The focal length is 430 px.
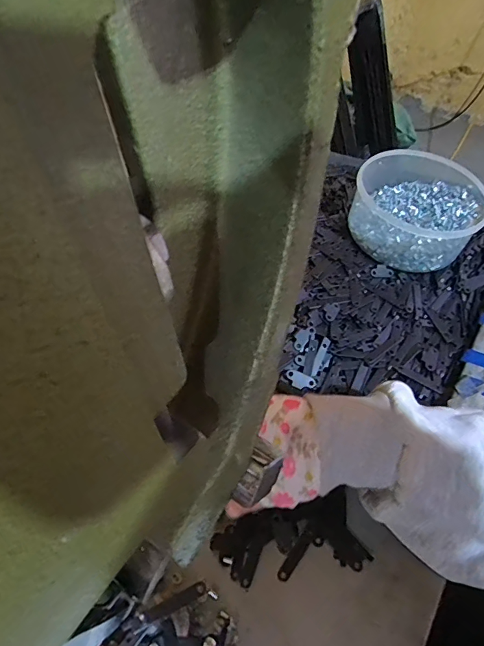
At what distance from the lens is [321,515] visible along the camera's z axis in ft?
1.110

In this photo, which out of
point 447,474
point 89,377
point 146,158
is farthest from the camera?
point 447,474

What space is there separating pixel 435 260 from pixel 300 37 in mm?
436

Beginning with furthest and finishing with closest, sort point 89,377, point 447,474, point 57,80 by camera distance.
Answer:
point 447,474, point 89,377, point 57,80

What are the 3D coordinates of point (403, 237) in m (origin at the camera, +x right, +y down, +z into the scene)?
(0.186, -0.098, 0.490)

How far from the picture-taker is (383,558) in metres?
0.314

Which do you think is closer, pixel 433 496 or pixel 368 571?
pixel 433 496

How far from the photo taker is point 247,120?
119mm

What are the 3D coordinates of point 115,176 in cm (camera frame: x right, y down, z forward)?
(-2.0, -2.3, 6.9)

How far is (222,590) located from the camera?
31.1 centimetres

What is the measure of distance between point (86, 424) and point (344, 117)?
5.471ft

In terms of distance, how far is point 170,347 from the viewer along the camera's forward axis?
10.1 cm

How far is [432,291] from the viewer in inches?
18.93

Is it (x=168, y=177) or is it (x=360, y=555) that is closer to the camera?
(x=168, y=177)

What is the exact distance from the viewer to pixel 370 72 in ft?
5.391

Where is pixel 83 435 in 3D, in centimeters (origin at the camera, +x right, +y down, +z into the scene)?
(-3.0, 2.1, 8.2)

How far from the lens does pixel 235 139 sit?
0.124 meters

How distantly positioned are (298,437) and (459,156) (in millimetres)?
2763

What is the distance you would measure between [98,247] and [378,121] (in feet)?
6.377

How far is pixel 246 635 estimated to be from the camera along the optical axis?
291 millimetres

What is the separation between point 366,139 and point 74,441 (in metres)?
2.003

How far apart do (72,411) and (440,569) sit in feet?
1.070

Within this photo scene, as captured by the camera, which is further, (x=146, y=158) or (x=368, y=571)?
(x=368, y=571)
